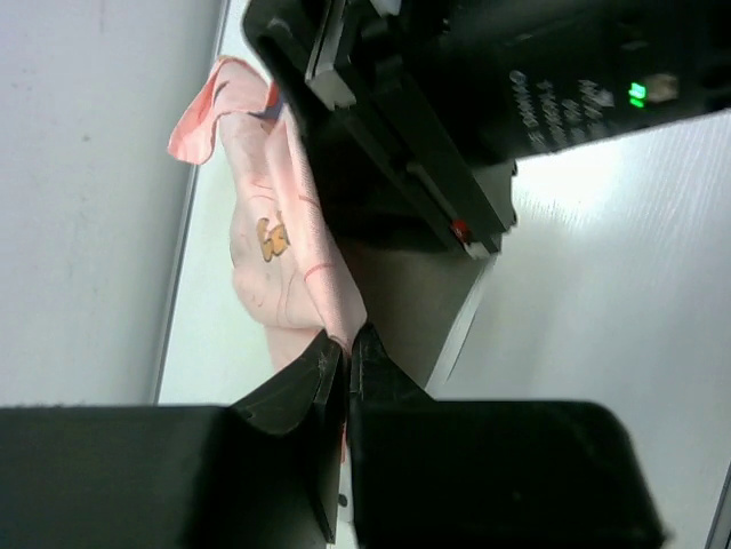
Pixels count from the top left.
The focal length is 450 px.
* **the point at (587,320) depth:** 0.430 m
* **the point at (81,69) camera distance:** 0.556 m
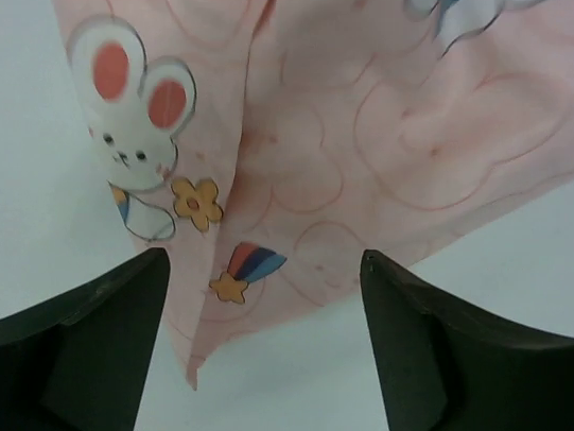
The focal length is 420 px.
* **the point at (340,320) depth:** 0.220 m
* **the point at (550,258) camera distance:** 0.183 m
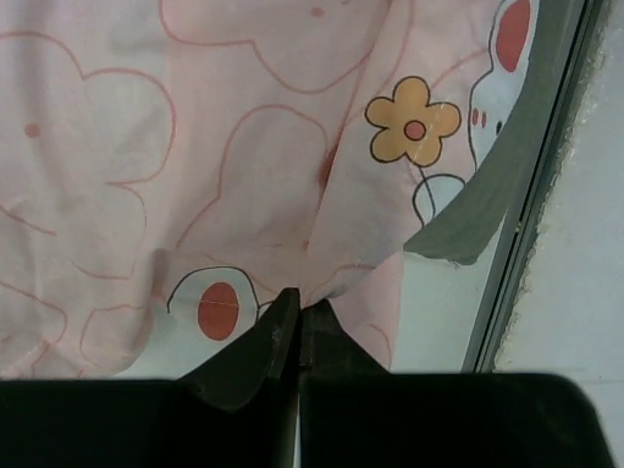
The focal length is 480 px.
* **the point at (110,10) depth:** 0.186 m
* **the point at (6,153) camera distance:** 0.203 m
